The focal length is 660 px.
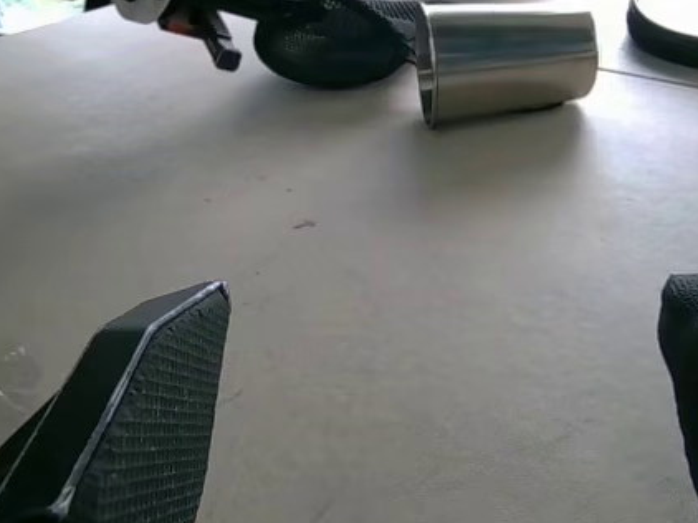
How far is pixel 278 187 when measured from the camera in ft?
0.97

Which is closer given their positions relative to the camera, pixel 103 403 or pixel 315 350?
pixel 103 403

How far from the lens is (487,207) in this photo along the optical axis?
0.830 feet

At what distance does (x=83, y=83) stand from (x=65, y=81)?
19 mm

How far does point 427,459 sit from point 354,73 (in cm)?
26.3

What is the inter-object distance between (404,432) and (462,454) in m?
0.02

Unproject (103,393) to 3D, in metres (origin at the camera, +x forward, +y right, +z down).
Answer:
(0.067, -0.025, 0.013)

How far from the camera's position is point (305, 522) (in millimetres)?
151

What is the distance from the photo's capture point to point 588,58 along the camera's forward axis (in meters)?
0.30

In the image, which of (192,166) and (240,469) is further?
(192,166)

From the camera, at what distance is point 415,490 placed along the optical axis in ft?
0.50

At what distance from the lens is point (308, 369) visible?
0.19 meters

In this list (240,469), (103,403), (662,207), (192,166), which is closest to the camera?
(103,403)

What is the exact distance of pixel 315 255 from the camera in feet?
0.80

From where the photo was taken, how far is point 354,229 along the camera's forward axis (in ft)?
0.84

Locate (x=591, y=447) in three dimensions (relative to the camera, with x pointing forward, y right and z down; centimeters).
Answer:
(15.4, 5.8, 4.4)

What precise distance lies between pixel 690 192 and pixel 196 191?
208mm

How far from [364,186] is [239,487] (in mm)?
154

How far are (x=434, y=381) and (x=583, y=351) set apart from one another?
0.139 ft

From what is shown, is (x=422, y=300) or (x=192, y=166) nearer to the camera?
(x=422, y=300)

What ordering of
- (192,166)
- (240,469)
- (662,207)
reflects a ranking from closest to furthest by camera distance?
1. (240,469)
2. (662,207)
3. (192,166)

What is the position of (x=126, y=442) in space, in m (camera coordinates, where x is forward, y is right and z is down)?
(0.066, -0.022, 0.018)

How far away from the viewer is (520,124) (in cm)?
31.0
